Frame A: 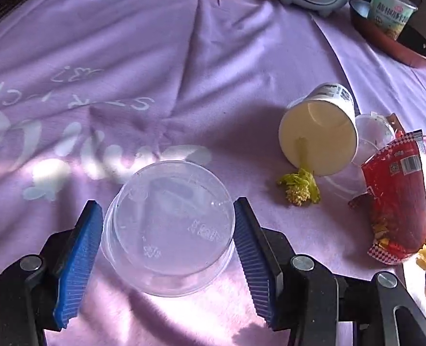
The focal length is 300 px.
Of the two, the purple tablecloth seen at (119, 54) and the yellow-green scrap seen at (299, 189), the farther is the purple tablecloth.
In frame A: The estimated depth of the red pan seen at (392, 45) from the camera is 0.472 meters.
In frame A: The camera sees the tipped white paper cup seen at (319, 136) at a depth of 0.239 meters.
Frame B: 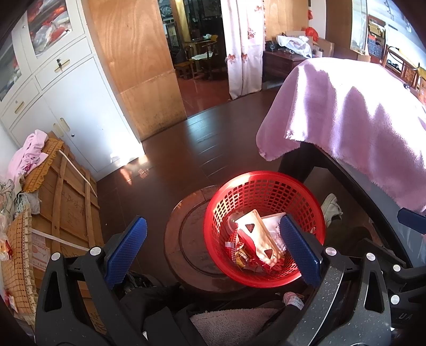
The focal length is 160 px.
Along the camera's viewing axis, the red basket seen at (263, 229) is 0.296 meters out.
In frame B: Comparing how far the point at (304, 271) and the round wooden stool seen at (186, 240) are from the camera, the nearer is the point at (304, 271).
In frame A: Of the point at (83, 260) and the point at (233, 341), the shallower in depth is the point at (83, 260).
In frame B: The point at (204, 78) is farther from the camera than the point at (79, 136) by 1.586 meters.
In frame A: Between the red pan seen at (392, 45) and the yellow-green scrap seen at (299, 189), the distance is 0.452 meters.
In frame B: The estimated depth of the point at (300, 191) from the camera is 0.286 meters.
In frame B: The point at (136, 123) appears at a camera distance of 1.383 meters.
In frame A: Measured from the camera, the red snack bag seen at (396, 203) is 0.221 meters away.
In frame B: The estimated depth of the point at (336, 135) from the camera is 0.169 meters.
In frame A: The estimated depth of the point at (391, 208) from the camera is 0.223 meters.
